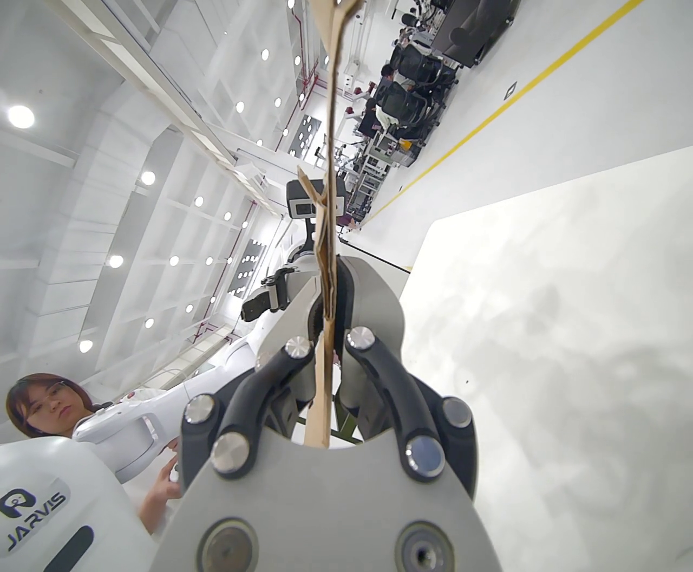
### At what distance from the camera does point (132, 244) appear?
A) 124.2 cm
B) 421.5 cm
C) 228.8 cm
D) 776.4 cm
B) 421.5 cm

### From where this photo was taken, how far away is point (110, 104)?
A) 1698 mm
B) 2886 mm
B) 2886 mm

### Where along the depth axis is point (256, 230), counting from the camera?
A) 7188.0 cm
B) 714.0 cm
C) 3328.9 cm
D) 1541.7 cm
B) 714.0 cm

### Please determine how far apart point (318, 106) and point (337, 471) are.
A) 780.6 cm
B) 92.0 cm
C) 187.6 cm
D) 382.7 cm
A) 780.6 cm

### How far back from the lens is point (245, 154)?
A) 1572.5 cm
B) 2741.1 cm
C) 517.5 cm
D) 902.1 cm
C) 517.5 cm

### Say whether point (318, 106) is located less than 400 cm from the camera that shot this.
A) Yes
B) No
B) No

